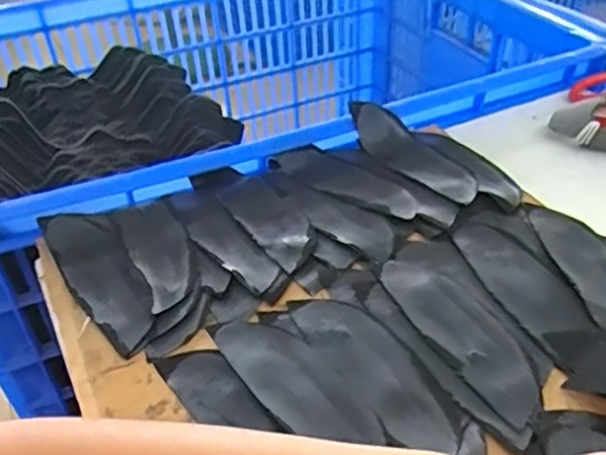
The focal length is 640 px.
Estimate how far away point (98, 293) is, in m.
0.438
